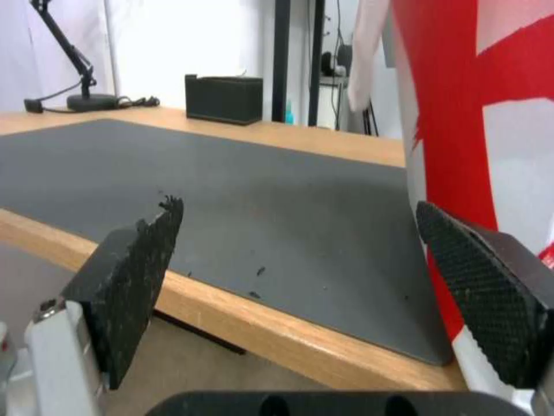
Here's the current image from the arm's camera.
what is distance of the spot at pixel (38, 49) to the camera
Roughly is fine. 45 inches
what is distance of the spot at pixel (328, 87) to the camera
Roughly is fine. 77 inches
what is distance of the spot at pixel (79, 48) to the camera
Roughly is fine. 42 inches
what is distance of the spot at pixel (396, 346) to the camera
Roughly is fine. 8 inches
